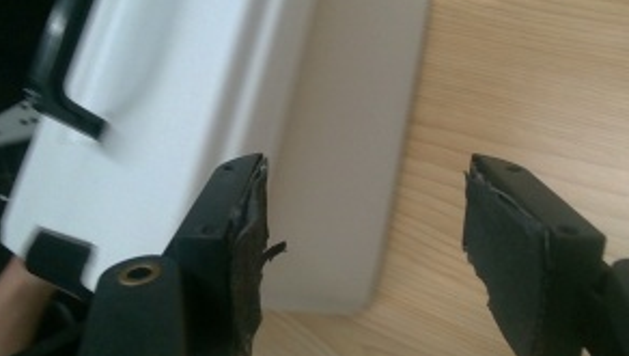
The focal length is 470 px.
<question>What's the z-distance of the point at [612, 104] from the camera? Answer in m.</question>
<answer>It's about 0.201 m away.</answer>
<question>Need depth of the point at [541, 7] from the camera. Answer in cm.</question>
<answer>24.9 cm, roughly.</answer>
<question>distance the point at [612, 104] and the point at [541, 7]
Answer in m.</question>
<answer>roughly 0.077 m</answer>
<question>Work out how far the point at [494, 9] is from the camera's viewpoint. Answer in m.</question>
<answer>About 0.270 m from the camera.</answer>
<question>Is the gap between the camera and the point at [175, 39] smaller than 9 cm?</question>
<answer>Nope.</answer>
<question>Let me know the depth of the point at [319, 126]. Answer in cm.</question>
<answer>It's roughly 21.6 cm from the lens.</answer>
